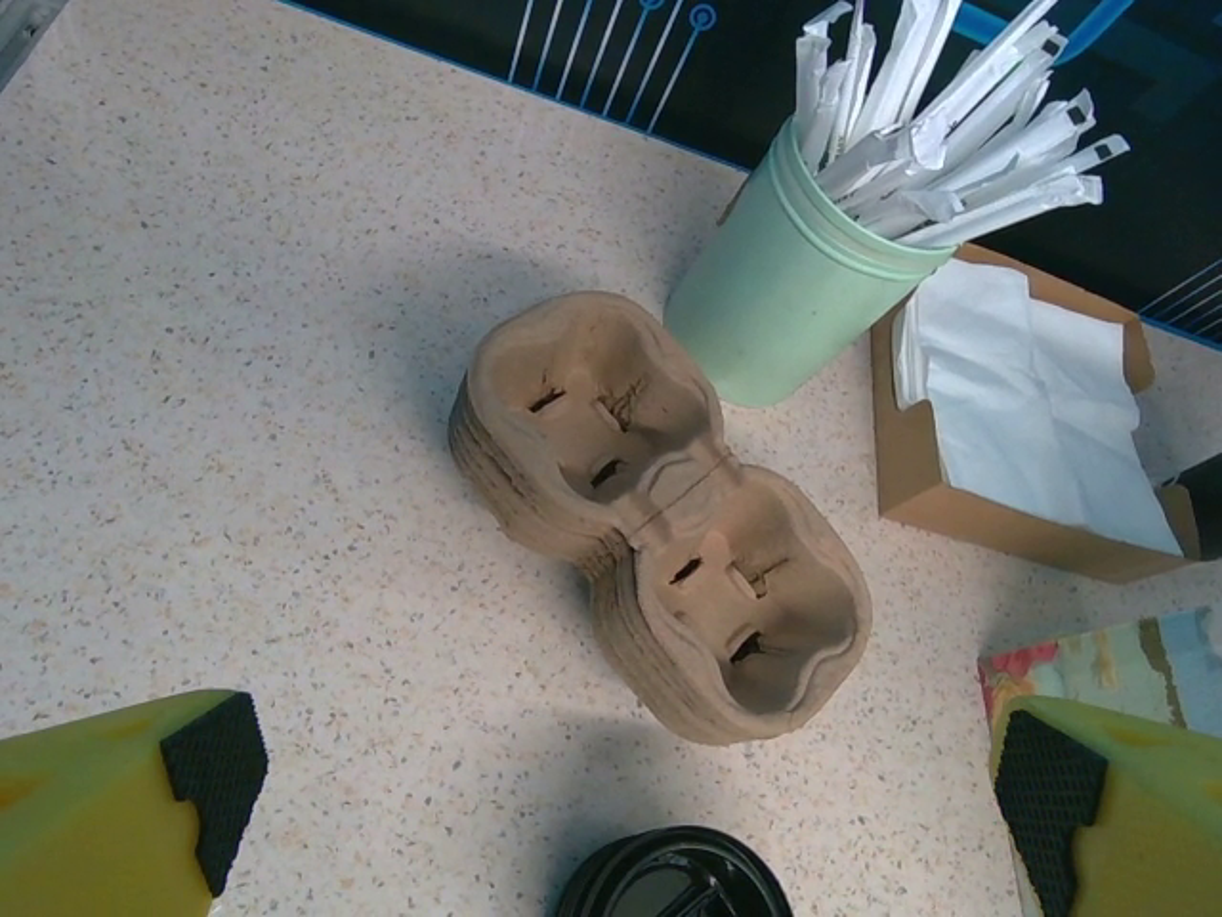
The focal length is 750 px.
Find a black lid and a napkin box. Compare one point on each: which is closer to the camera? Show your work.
Black lid: pixel (673, 870), depth: about 30.0 cm
Napkin box: pixel (919, 497), depth: about 45.1 cm
Depths: 30.0 < 45.1
Answer: black lid
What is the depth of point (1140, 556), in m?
0.48
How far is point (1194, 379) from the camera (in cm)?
66.5
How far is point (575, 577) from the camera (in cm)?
39.3
